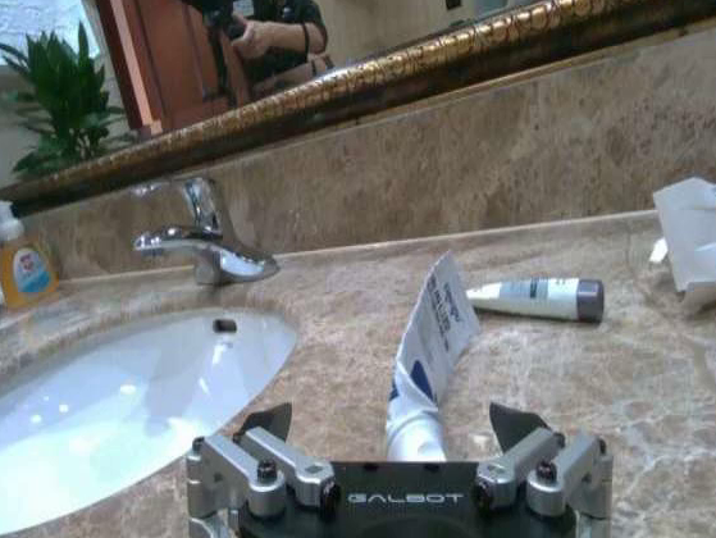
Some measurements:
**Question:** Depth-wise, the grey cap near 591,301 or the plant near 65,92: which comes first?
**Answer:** The grey cap

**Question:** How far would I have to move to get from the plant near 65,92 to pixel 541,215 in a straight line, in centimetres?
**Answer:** Roughly 116.0 cm

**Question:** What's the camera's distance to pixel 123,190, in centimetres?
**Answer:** Roughly 79.6 cm

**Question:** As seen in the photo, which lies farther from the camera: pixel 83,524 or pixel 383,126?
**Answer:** Pixel 383,126

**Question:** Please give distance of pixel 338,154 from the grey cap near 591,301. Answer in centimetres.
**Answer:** Roughly 37.2 cm

